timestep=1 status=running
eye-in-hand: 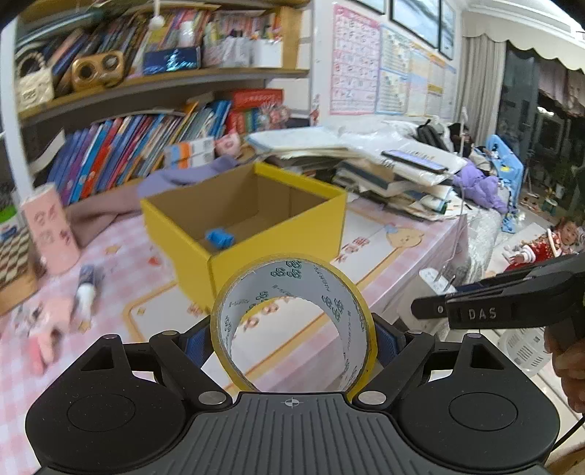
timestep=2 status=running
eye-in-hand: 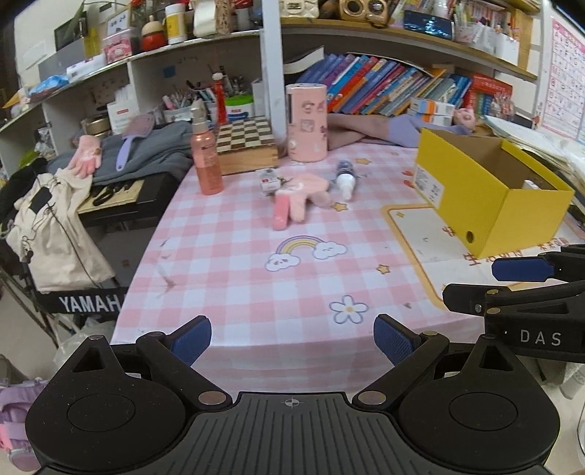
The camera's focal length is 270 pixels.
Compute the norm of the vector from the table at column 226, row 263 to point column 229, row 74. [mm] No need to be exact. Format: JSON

{"answer_mm": 773}

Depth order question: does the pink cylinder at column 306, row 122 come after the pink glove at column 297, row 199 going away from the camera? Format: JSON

{"answer": true}

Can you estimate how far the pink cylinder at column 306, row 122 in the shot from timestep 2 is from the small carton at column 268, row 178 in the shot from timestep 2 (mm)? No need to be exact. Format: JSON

{"answer_mm": 177}

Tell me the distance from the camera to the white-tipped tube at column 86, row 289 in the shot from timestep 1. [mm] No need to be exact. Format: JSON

{"answer_mm": 328}

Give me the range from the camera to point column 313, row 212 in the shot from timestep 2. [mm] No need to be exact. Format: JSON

{"answer_mm": 418}

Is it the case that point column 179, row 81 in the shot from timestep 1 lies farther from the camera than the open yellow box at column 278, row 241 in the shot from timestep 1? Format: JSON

{"answer": true}

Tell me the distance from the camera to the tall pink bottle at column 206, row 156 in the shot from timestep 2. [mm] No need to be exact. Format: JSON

{"answer_mm": 423}

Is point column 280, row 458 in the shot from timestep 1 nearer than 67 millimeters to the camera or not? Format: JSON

{"answer": true}

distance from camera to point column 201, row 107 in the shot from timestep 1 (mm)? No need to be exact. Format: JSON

{"answer_mm": 725}

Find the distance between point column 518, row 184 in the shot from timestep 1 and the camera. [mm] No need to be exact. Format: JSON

{"answer_mm": 2128}

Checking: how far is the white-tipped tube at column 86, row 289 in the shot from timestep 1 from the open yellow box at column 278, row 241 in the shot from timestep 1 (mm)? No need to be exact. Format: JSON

{"answer_mm": 309}

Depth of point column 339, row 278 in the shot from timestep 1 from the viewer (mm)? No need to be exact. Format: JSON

{"answer_mm": 140}

